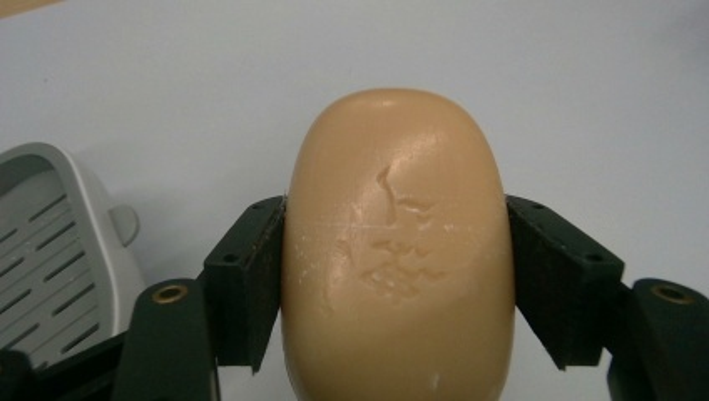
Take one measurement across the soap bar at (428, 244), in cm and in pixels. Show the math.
Real span ≈ 5.3 cm
Endpoints: (285, 244), (510, 244)
Span in the image = 510 - 285 = 225 px
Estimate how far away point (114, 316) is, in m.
0.123
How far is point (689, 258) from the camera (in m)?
0.196
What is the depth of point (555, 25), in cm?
29.1
